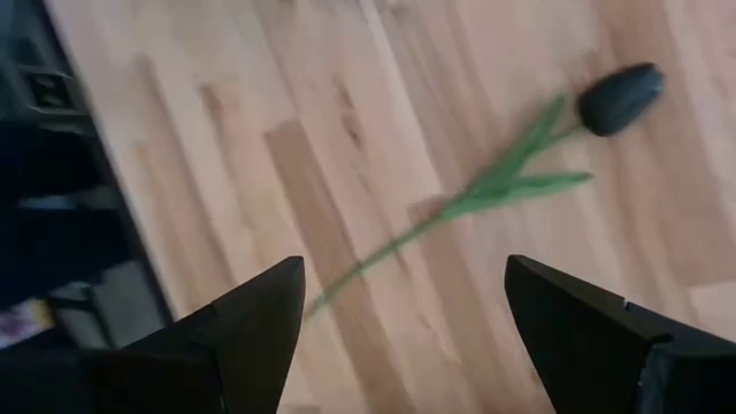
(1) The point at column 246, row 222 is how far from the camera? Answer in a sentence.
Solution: Along the camera's viewing axis, the point at column 246, row 222 is 35.4 cm out.
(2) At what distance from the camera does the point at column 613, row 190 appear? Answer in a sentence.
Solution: The camera's distance to the point at column 613, row 190 comes out to 25.4 cm.
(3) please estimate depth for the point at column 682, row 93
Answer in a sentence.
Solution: The camera is separated from the point at column 682, row 93 by 23.3 cm.
